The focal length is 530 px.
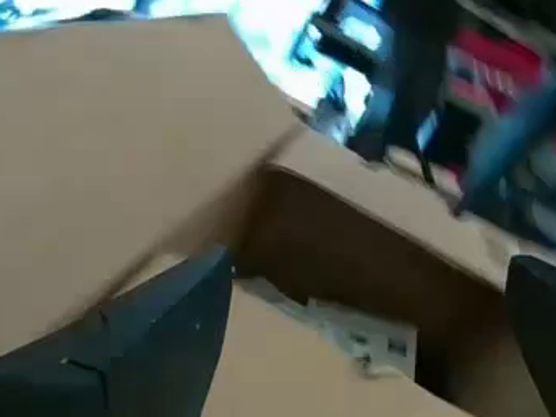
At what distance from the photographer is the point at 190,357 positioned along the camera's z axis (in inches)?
3.35

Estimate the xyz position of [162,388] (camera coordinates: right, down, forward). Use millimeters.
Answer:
(-16, 25, 76)

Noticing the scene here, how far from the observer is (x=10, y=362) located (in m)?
0.06

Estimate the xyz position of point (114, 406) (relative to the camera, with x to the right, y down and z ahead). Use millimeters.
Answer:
(-19, 23, 63)

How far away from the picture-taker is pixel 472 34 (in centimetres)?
20.7

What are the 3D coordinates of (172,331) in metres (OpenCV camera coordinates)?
(-0.015, 0.018, 0.078)

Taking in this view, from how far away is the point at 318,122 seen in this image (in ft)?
2.14

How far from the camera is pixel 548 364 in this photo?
0.285ft

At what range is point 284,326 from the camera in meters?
0.18

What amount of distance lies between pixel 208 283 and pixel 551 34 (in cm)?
18.1

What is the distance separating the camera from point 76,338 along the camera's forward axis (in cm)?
7.0

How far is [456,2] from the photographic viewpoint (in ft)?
0.66

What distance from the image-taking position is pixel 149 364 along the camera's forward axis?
72 mm
